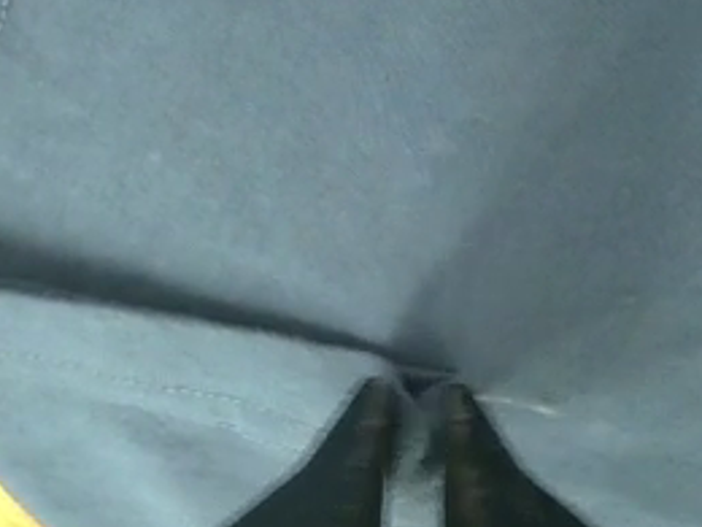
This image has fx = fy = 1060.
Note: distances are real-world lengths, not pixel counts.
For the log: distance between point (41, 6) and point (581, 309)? It comes to 7.9 cm.
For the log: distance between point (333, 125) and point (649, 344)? It comes to 5.0 cm.
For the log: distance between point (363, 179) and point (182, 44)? It comes to 2.8 cm.
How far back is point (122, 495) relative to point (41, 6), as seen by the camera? Point (122, 495) is 4.5 cm farther back.
